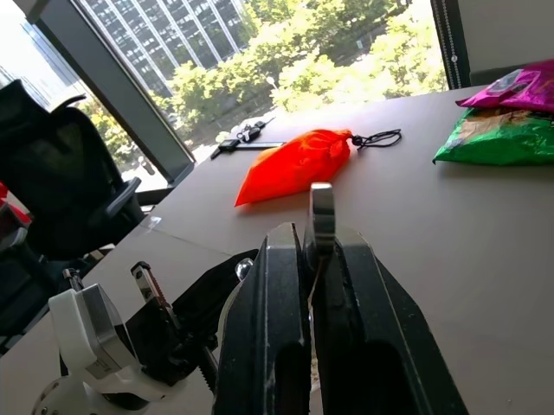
what's the gap in depth from the spoon at (321, 212) to the orange pouch at (294, 165)
Report lengths in centimetres. Answer: 44.6 cm
Tell me the distance from the camera to the spot at pixel (443, 149). Report lengths in centimetres. Answer: 41.1 cm
What's the depth of the spot at pixel (267, 284) in this frame in centimetres? Answer: 6.6 cm
Tell me the distance between the spot at pixel (196, 258) and the orange pouch at (294, 165). Report lengths in centimetres. Answer: 21.3 cm
